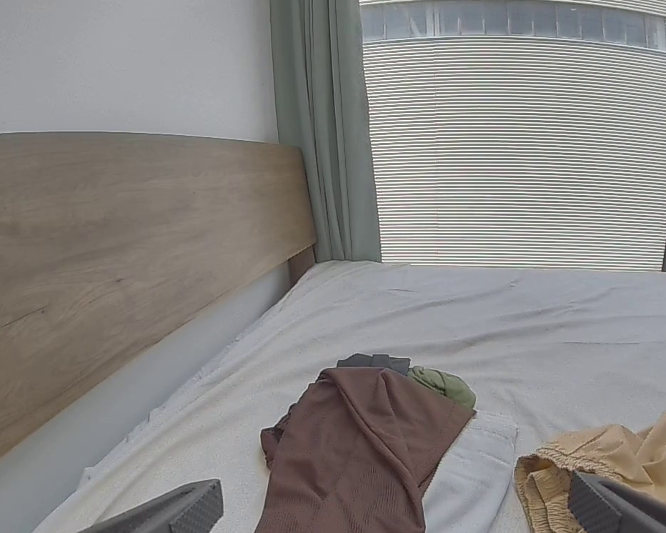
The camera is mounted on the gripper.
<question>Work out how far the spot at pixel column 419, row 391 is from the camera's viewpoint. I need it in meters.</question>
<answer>It's about 0.539 meters away.</answer>
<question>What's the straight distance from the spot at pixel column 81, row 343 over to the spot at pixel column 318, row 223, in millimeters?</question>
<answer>Just about 1094 millimeters.</answer>
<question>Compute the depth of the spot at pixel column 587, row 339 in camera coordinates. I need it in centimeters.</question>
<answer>Around 71.8 centimeters.</answer>
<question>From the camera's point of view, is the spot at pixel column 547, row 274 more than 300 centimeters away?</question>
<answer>no</answer>
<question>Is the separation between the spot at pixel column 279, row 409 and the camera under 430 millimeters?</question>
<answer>no</answer>
